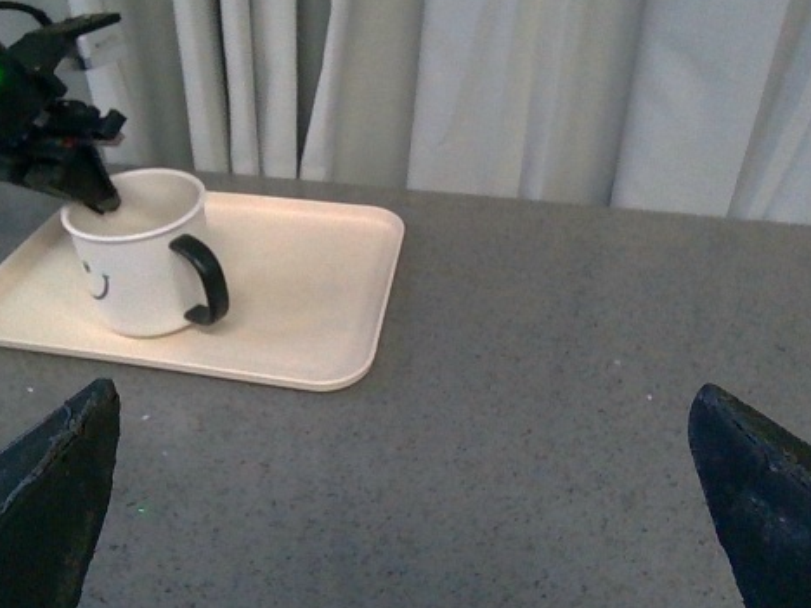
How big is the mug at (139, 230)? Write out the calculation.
Actual size ~ 12.0 cm
Opposite edges: (126, 172), (162, 332)
Apparent size = sqrt((162 - 126)**2 + (332 - 172)**2) = 164 px
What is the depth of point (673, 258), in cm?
57.2
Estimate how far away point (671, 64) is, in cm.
55.0
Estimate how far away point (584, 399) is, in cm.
43.2
